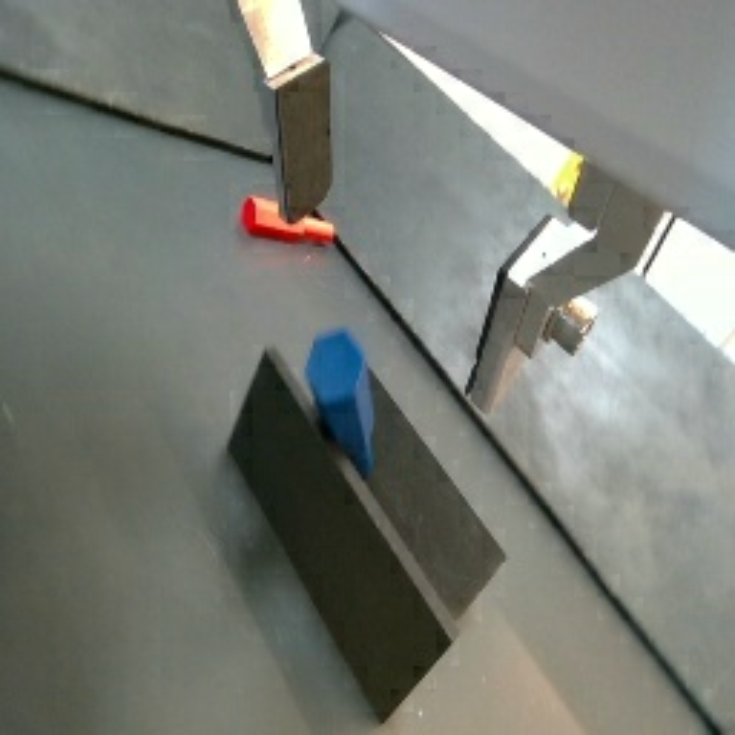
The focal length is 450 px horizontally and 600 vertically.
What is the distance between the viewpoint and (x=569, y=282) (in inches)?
5.03

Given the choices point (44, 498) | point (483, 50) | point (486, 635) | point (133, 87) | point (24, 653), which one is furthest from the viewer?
point (133, 87)

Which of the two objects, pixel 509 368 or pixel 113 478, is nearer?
pixel 509 368

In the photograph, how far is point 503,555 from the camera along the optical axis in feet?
0.75

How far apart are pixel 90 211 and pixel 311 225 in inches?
7.67

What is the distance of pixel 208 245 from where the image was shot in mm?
333

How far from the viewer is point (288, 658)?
0.577ft

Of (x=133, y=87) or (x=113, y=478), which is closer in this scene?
(x=113, y=478)

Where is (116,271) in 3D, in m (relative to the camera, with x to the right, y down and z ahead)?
(-0.141, -0.043, 0.259)

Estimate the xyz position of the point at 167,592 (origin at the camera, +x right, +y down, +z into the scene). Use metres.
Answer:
(-0.071, 0.062, 0.166)

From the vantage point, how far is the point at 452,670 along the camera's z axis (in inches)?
8.51

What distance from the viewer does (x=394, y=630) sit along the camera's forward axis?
0.568 feet

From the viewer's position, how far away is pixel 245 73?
0.47 metres

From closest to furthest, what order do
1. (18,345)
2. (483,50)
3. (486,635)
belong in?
(483,50)
(18,345)
(486,635)

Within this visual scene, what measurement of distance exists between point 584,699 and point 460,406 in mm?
192

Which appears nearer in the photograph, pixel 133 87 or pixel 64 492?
pixel 64 492

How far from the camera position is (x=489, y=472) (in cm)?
35.7

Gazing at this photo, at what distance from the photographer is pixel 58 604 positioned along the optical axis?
5.70 inches

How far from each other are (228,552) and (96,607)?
0.05 m

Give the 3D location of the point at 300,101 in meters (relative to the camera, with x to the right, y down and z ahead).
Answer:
(-0.025, -0.084, 0.187)

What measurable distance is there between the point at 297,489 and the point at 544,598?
192 millimetres

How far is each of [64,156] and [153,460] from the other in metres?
0.20

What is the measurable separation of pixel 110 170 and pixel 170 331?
135 millimetres
